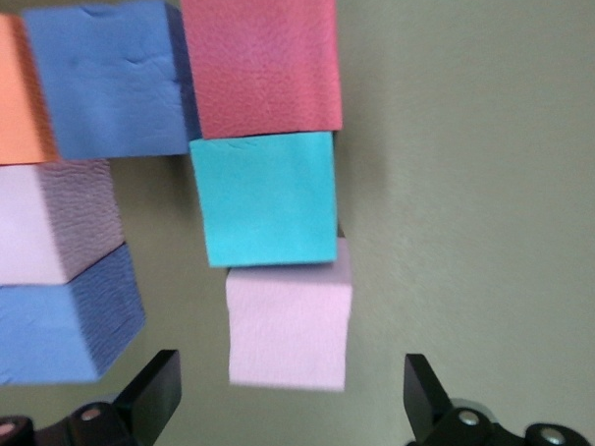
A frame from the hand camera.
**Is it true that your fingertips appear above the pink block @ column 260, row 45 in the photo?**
No

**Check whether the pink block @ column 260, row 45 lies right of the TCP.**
No

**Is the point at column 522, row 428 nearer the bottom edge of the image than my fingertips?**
Yes

